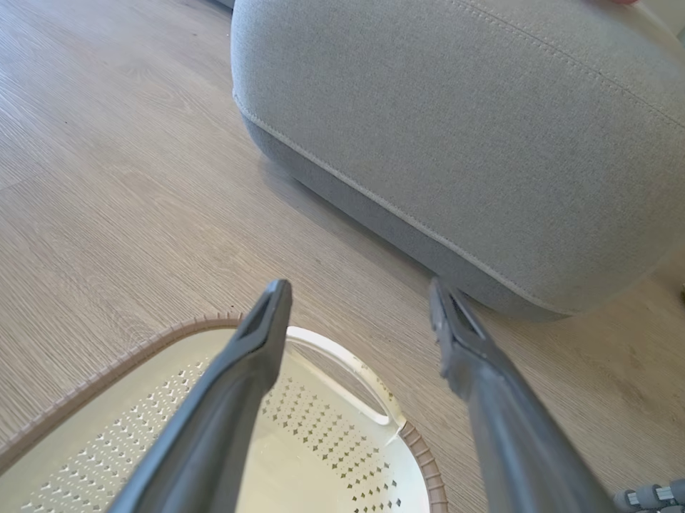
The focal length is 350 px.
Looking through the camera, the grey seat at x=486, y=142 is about 13 in away.
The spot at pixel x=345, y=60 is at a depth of 14 in.
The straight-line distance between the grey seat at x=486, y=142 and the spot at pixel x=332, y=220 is 12 in.
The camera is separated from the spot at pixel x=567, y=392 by 18 in.
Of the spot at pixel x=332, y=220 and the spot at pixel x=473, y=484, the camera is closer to the spot at pixel x=473, y=484.
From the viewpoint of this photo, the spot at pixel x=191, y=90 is 27 in away.
